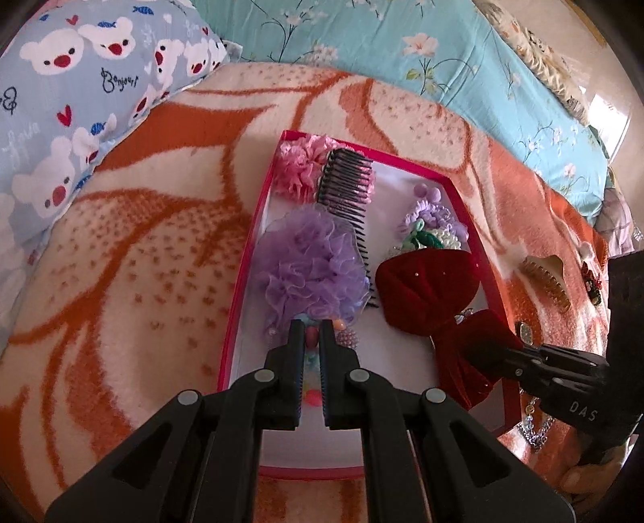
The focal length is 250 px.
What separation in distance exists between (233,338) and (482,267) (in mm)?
224

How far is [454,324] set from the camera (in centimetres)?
15.2

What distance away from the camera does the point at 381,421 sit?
57 mm

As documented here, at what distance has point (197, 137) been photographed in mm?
241

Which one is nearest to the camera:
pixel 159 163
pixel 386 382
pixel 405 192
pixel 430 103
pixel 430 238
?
pixel 386 382

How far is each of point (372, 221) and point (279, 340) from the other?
0.468 ft

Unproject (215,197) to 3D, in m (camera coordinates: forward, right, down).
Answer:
(0.201, -0.083, -0.057)

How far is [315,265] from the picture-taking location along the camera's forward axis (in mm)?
137

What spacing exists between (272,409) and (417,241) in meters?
0.162

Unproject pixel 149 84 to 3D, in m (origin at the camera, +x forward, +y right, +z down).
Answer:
(0.191, -0.192, -0.213)

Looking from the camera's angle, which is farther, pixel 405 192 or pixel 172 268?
pixel 405 192

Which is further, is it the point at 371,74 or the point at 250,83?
the point at 371,74

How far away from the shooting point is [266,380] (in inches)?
2.96

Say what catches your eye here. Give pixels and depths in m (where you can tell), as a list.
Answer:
- silver chain [536, 440]
- pink scrunchie [300, 165]: 0.193 m
- floral blue pillow [443, 60]
- black comb [346, 189]: 0.198 m
- pink-rimmed tray [242, 290]: 0.136 m
- colourful beaded bracelet [310, 338]

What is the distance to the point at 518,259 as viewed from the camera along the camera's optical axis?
0.286 m

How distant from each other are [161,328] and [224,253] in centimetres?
7.0

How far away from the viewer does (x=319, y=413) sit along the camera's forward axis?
12.1 centimetres

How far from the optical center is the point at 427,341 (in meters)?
0.165
